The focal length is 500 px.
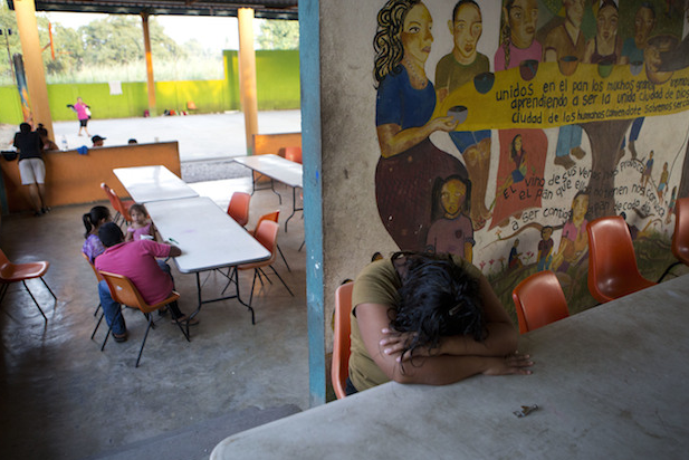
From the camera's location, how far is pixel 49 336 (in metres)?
4.69

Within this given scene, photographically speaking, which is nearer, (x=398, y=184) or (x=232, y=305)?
(x=398, y=184)

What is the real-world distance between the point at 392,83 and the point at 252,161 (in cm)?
603

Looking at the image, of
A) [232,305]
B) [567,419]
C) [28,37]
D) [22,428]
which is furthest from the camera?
[28,37]

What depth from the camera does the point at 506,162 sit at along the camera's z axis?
3593 mm

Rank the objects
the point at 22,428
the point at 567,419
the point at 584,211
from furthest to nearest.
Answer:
the point at 584,211 > the point at 22,428 > the point at 567,419

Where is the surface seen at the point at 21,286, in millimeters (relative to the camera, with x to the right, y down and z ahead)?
(-3621, 632, 5766)

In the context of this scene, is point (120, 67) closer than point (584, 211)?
No

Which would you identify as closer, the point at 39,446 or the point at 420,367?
the point at 420,367

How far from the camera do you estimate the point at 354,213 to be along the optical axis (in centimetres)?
300

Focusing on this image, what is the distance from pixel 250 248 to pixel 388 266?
250 centimetres

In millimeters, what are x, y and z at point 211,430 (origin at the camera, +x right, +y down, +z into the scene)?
(-851, 1285, 3273)

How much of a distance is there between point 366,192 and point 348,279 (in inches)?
21.7

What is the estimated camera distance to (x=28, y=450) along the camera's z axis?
3304mm

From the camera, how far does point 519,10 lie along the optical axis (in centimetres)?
331

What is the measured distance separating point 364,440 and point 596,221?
9.24 feet

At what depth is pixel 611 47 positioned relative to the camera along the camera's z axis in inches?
155

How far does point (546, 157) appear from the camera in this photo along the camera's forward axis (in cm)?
383

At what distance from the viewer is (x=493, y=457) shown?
150 cm

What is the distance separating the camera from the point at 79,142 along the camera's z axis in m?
16.8

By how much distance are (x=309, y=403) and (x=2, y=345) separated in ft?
9.48

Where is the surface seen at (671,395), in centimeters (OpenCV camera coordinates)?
(120, 61, 183)

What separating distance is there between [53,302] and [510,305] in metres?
4.60
